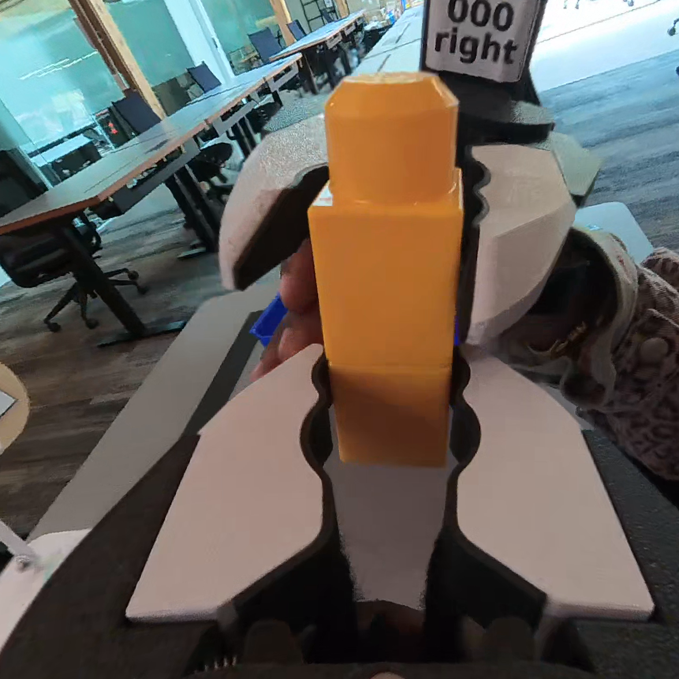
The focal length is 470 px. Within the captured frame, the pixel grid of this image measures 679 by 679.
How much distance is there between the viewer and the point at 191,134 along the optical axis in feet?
9.54

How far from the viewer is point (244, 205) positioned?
10.6cm

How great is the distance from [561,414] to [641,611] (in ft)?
0.14

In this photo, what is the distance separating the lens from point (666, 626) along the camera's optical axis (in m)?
0.05

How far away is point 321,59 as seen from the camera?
533.7 centimetres

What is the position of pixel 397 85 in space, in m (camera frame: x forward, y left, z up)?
(0.086, -0.011, 0.045)

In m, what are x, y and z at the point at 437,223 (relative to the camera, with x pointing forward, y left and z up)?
(0.092, -0.020, 0.022)

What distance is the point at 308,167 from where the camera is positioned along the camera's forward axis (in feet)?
0.38

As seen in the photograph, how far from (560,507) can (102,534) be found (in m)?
0.07

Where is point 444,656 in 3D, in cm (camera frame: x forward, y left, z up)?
(28.5, -7.0, -21.0)

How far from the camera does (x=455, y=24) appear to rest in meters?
0.18

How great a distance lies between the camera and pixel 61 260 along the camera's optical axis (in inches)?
119.04

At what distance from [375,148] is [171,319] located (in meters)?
2.91

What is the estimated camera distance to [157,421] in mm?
664

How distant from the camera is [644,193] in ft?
6.70
